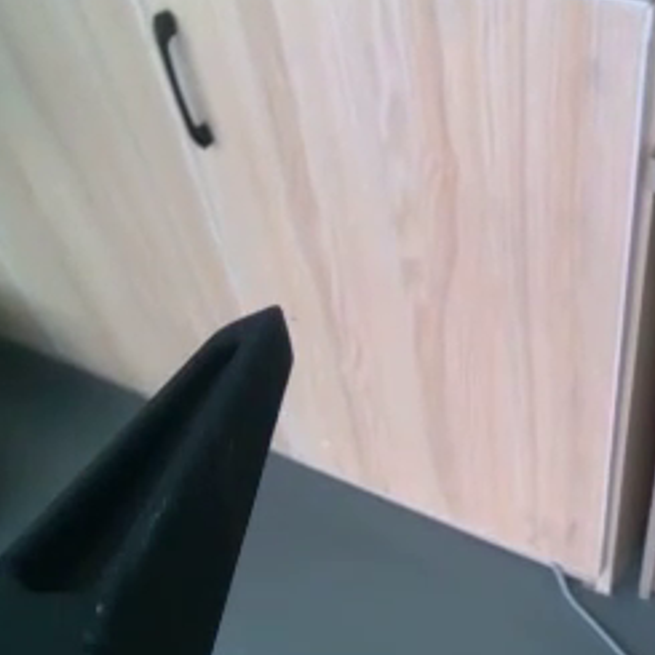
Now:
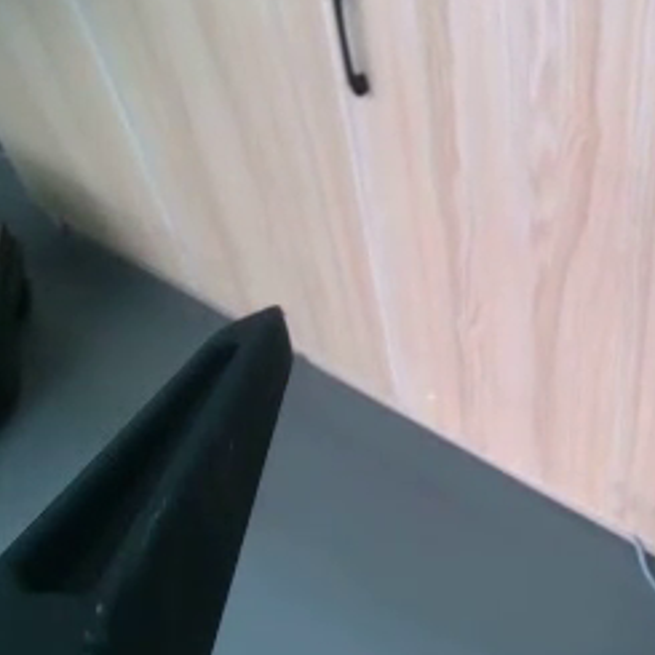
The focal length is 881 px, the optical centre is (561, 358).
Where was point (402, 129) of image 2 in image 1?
[253, 178]
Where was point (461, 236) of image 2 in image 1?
[331, 281]
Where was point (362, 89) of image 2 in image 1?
[205, 140]
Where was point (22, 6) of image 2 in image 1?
out of view
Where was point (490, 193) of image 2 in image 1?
[355, 236]
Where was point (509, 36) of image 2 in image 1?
[350, 75]
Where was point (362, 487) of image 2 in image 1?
[265, 545]
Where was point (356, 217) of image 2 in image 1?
[221, 270]
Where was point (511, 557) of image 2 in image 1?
[429, 598]
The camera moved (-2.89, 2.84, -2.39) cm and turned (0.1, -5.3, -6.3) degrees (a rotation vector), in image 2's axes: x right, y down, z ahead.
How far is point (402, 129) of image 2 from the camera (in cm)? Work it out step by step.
Same point in image 1: (253, 178)
Lens distortion: small
Without the rotation = (253, 178) rotated by (-0.1, 5.3, 6.3) degrees = (362, 157)
Shift in x = 362 - 402 = -40 px
Pixels from centre = 362 - 561 = -199 px
Depth = (focal length × move right - pixels from centre × move ahead) / shift = (881 × (-2.89) - (-199) × (-2.39)) / (-40) = (-2546.09 - 475.61) / (-40) = -3021.7 / (-40) = 75.5 cm
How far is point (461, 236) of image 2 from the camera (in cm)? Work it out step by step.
Same point in image 1: (331, 281)
Lens distortion: small
Without the rotation = (331, 281) rotated by (-0.1, 5.3, 6.3) degrees = (426, 264)
Shift in x = 426 - 461 = -35 px
Pixels from centre = 426 - 561 = -135 px
Depth = (focal length × move right - pixels from centre × move ahead) / shift = (881 × (-2.89) - (-135) × (-2.39)) / (-35) = (-2546.09 - 322.65) / (-35) = -2868.74 / (-35) = 82.0 cm
